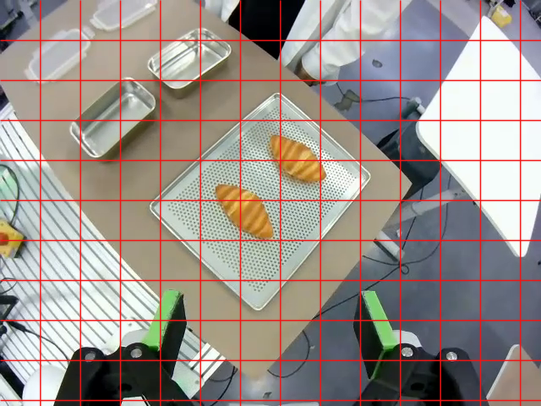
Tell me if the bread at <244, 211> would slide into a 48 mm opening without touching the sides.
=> no
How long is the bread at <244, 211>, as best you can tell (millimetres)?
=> close to 138 mm
